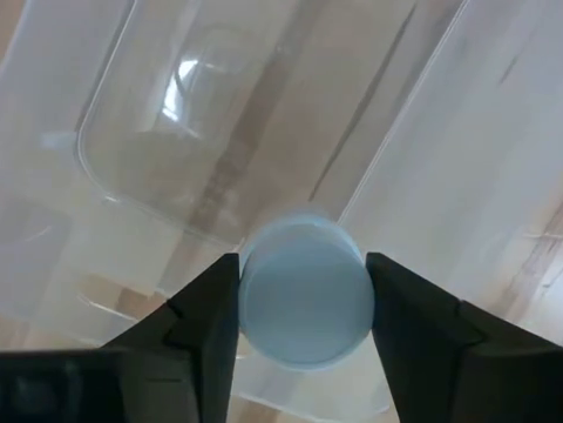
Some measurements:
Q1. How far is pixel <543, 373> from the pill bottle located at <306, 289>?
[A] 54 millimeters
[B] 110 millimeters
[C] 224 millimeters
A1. A

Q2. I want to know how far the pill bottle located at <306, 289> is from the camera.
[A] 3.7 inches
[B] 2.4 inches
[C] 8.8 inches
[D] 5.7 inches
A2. A

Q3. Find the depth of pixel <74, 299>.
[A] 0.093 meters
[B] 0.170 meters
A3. B

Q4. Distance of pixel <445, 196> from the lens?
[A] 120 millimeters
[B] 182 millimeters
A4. B

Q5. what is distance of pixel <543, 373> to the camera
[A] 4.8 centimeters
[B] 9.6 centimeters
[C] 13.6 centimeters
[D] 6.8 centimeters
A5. A

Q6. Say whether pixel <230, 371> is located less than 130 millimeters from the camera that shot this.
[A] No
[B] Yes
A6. B

